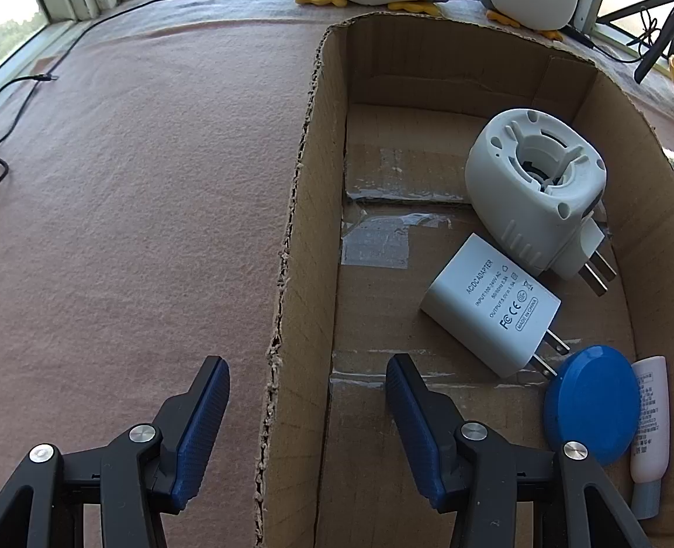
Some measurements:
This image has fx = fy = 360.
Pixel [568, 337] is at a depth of 137 mm.
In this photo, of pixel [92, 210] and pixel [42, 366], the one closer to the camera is pixel [42, 366].
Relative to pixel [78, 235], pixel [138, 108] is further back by 51 mm.
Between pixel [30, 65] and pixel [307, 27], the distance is 372 mm.
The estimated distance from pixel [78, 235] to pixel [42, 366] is 77 mm.
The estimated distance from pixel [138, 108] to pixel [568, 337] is 300 mm.
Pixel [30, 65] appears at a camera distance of 277 mm.
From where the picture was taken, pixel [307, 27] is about 268 mm away.
